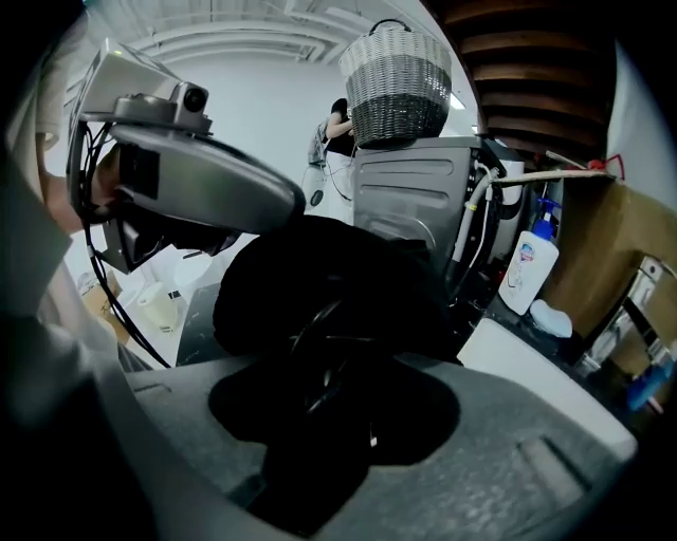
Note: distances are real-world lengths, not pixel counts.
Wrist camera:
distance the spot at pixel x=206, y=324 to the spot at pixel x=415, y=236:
0.593 m
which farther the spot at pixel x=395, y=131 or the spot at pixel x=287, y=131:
The spot at pixel x=287, y=131
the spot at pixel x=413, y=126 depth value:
0.371 m
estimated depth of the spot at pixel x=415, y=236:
0.517 m
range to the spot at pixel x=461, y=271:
0.274 m
